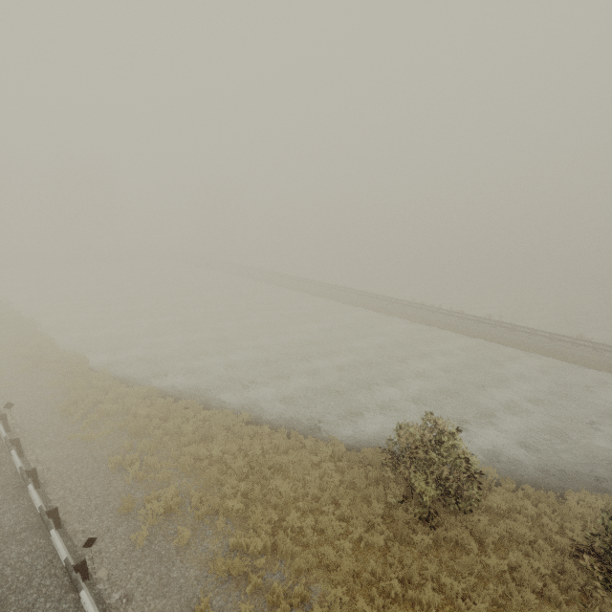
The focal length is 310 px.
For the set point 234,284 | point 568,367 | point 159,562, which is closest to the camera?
point 159,562

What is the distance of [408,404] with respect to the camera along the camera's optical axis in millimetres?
16781

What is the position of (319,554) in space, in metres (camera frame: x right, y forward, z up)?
(0.38, 8.48, -6.87)

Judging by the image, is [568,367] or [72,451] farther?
[568,367]

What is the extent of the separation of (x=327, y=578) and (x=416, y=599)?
220 cm

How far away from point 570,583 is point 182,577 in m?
10.3

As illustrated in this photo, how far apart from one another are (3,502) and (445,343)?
27.0 meters

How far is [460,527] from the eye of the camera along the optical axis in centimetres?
933

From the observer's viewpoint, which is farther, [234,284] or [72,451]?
[234,284]

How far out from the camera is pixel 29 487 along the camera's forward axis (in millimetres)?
8891

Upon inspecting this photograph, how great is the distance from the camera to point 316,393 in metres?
17.2

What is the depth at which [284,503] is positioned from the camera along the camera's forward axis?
10.2 meters

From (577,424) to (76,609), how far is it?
69.8 ft

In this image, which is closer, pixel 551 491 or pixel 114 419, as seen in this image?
pixel 551 491

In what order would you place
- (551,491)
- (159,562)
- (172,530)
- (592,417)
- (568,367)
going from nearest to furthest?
1. (159,562)
2. (172,530)
3. (551,491)
4. (592,417)
5. (568,367)

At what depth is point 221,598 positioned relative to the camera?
24.3 feet

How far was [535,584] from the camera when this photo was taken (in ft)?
26.5

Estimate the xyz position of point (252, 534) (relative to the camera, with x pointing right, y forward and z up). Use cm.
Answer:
(-153, 880, -656)
